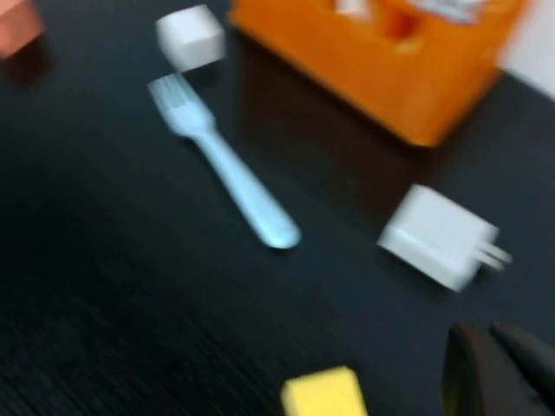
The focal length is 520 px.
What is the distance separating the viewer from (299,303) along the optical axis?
33.5 cm

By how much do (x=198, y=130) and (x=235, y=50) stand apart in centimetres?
8.8

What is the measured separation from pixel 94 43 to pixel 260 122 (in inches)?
5.92

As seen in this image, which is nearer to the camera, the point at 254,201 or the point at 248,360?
the point at 248,360

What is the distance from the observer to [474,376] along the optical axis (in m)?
0.095

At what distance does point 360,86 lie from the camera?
0.397m

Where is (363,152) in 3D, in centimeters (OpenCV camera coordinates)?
(6.6, -5.0, 39.8)

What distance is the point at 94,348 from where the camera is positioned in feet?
1.020

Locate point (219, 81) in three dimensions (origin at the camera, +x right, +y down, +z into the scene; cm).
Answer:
(-4.5, -11.0, 41.9)

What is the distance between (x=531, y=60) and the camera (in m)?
0.436

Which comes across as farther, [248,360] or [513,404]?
[248,360]

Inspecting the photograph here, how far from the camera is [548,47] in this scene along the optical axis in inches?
16.56

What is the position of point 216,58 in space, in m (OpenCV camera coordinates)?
(-0.049, -0.131, 0.431)

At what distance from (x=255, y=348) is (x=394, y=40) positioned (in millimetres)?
222

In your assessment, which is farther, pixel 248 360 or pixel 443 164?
pixel 443 164

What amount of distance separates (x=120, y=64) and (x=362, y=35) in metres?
0.190

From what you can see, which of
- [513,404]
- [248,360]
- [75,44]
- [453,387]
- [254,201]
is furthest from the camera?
[75,44]

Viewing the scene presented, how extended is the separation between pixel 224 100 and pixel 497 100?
0.223m

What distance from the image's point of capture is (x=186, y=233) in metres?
0.352

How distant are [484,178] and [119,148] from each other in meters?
0.270

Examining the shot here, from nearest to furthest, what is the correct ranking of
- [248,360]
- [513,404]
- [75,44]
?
[513,404] < [248,360] < [75,44]

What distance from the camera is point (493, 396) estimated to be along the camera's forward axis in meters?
0.084

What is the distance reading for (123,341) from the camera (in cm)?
31.4
